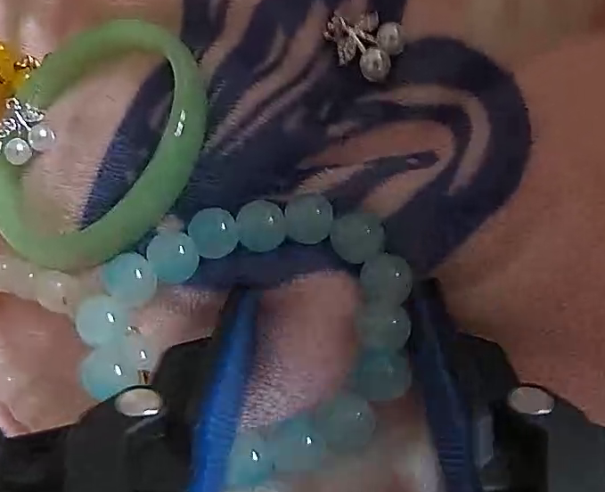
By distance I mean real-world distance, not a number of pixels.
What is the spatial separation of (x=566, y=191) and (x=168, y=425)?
0.09 m

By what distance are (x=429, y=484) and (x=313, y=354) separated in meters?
0.03

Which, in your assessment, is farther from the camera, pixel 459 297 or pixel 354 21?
pixel 354 21

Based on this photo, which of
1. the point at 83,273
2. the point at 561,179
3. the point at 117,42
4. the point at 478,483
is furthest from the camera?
the point at 117,42

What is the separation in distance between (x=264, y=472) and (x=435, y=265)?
52mm

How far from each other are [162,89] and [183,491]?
0.10 metres

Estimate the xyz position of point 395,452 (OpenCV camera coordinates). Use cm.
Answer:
(1.6, 3.8, 9.5)

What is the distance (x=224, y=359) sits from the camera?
0.10 metres

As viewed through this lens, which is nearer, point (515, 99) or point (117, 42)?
point (515, 99)

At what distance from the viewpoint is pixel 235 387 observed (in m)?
0.10

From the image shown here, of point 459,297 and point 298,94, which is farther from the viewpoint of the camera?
point 298,94

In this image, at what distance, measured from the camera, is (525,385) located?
0.09m

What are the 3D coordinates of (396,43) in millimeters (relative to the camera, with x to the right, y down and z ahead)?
(23, -49, 126)

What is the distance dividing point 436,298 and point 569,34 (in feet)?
0.23

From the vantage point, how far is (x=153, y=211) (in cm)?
12.4

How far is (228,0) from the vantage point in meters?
0.14

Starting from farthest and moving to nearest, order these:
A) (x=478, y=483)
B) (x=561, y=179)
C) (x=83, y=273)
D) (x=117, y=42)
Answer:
(x=117, y=42), (x=83, y=273), (x=561, y=179), (x=478, y=483)

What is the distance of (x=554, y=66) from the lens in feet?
0.36

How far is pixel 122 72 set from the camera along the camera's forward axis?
14.4 cm

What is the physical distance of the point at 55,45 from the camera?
0.527 ft

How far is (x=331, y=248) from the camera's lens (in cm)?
11.6

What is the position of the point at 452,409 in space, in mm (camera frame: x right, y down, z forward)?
(23, 27, 83)

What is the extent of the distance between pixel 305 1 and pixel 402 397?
0.10 meters
